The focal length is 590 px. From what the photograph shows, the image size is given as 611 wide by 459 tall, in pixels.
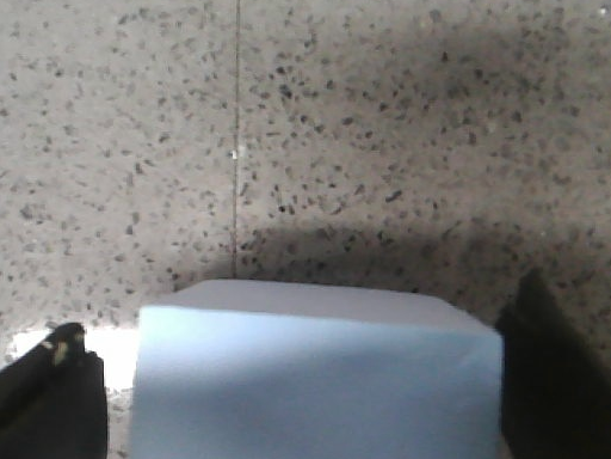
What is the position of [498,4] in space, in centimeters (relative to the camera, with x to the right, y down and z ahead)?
(5.1, -5.9, 15.5)

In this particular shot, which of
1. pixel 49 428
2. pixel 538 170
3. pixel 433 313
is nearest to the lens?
pixel 49 428

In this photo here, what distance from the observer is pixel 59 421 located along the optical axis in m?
0.086

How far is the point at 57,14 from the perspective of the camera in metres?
0.157

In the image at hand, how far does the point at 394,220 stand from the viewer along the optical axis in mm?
155

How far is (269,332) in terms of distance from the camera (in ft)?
0.318

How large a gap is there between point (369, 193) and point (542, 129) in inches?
1.86

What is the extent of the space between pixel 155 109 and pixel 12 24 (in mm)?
47

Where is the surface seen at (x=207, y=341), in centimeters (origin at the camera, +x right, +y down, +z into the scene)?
(-1.6, 1.8, 9.7)

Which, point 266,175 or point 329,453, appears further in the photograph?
point 266,175

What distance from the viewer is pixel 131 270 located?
0.511ft

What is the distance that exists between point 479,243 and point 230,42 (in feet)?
0.277

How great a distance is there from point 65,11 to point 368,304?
0.115 metres

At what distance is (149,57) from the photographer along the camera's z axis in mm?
157

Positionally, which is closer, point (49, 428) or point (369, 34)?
point (49, 428)

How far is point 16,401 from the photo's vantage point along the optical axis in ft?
0.255

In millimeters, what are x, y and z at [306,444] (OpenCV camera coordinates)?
(0, 34, 97)

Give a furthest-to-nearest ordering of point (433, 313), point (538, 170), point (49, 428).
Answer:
point (538, 170) → point (433, 313) → point (49, 428)

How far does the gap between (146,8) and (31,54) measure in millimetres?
34

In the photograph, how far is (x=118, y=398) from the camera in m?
0.155

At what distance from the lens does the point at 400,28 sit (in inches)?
6.12

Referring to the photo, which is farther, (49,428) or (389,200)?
(389,200)

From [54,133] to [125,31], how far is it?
0.034 metres
